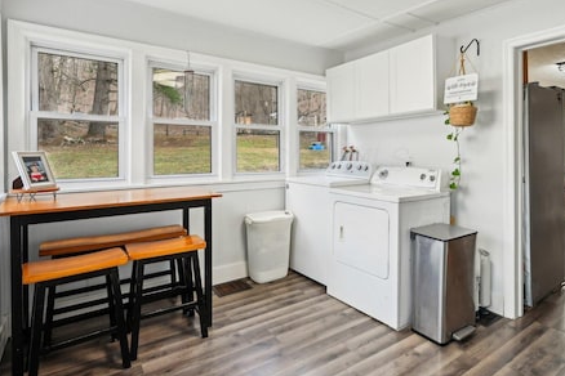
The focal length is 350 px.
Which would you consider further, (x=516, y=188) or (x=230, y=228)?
(x=230, y=228)

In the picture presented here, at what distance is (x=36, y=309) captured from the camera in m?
2.05

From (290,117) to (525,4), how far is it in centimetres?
234

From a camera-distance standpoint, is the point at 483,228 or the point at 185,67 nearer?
the point at 483,228

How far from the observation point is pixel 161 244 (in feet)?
8.11

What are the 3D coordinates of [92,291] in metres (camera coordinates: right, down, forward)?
(-1.35, 0.74, 2.84)

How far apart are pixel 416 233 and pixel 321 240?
1.04 metres

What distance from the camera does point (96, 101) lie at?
3.01 meters

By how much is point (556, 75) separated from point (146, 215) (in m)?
5.37

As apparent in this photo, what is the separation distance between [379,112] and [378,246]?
4.24 feet

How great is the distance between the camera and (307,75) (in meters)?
3.82

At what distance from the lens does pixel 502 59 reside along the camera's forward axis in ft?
8.10

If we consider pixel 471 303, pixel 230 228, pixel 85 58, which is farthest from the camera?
pixel 230 228

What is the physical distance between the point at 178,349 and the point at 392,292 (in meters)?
1.47

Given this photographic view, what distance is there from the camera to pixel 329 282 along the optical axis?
317 cm

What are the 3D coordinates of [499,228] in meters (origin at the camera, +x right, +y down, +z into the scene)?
(1.70, 0.32, 2.60)

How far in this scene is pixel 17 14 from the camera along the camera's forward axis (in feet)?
8.41

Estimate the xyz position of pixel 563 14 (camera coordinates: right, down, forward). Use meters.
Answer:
(1.92, -1.19, 2.11)

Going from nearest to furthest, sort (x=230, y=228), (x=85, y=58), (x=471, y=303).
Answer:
(x=471, y=303)
(x=85, y=58)
(x=230, y=228)

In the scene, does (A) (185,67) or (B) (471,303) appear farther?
(A) (185,67)

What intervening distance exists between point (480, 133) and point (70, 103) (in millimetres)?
3245

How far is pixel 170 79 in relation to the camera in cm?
328

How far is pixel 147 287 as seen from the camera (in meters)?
3.17
